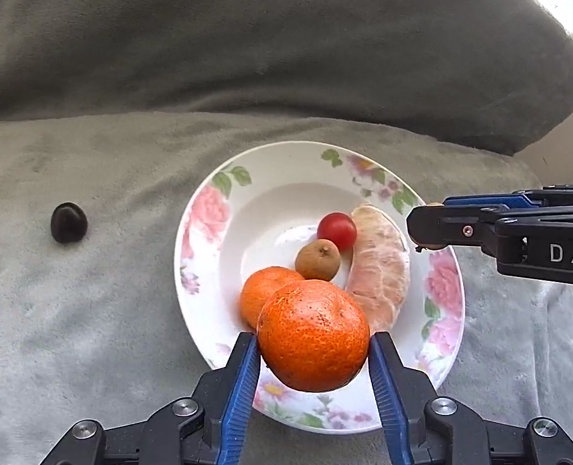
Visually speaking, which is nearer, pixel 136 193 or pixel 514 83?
pixel 136 193

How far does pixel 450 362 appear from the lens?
17.6cm

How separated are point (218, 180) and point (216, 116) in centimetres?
8.8

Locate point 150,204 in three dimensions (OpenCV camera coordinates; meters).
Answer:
(-0.086, -0.018, 0.205)

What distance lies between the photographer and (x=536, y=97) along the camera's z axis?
0.294 metres

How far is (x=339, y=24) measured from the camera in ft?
0.747

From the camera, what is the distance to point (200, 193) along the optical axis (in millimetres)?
183

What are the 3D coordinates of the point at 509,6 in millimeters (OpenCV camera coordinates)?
(184, -199, 202)

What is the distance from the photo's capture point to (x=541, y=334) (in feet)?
0.801

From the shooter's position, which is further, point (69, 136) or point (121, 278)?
point (69, 136)

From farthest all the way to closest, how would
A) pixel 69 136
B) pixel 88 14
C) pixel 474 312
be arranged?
1. pixel 474 312
2. pixel 69 136
3. pixel 88 14

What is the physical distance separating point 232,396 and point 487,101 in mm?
367

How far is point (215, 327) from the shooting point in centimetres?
15.8

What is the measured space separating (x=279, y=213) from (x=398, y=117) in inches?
7.27

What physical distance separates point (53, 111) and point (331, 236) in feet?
0.813

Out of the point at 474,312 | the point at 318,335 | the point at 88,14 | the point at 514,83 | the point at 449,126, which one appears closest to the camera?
the point at 318,335

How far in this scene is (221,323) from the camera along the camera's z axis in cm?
16.3

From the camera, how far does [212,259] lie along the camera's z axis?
179 millimetres

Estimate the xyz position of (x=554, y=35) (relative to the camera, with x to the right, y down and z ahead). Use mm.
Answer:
(255, -201, 220)

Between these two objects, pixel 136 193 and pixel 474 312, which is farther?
pixel 474 312

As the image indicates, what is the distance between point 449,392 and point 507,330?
90 mm

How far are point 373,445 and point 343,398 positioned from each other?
42mm

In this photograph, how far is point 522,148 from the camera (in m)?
0.378
